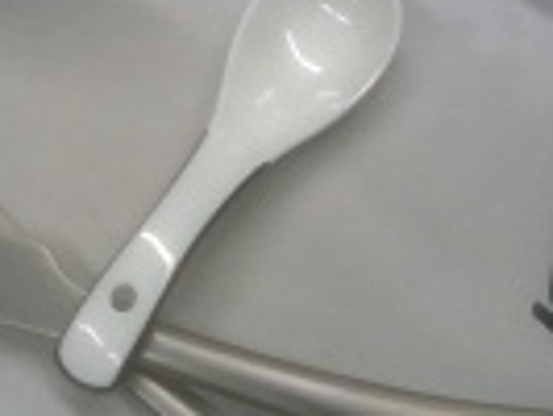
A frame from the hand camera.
[request] What's the straight distance from the knife at (305, 384) over to the spot at (39, 205)?
[reply] 8.6 centimeters
[request] So how far away from us is the spot at (313, 297) in this picture?
[reply] 22.5 centimeters
[request] Say whether the spot at (513, 81) is located less than 10 centimeters from the camera that shot this.
[reply] no
[request] Is the spot at (459, 151) in front of the spot at (189, 409), as seen from the camera?
[reply] no
